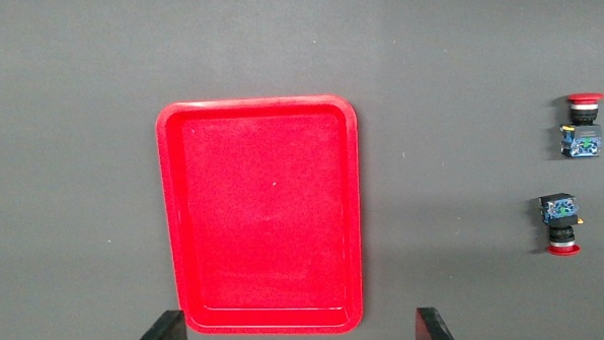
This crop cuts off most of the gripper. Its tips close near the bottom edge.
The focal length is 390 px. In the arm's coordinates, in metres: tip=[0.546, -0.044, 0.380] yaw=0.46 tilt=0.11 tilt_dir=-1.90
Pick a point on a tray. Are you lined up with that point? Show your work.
Tray: at (173, 223)
Going straight down, the gripper lands at: (342, 184)
Offset right in the picture ≈ -0.236 m
Offset up in the picture ≈ -0.051 m
Picture right, in the arm's axes = (cos(yaw), sin(yaw)) = (cos(0.46), sin(0.46)) = (0.896, 0.444)
Picture up, in the arm's axes = (-sin(yaw), cos(yaw)) = (-0.444, 0.896)
Move = offset right * picture right + offset up * picture up = -0.236 * (0.896, 0.444) + (-0.051) * (-0.444, 0.896) = (-0.189, -0.150) m
Target = tip + move = (0.546, -0.044) + (-0.189, -0.150) = (0.357, -0.194) m
Distance to move = sqrt((-0.189)^2 + (-0.150)^2) = 0.241 m
Lined up (within 0.02 m)? 0.241 >= 0.02, so no
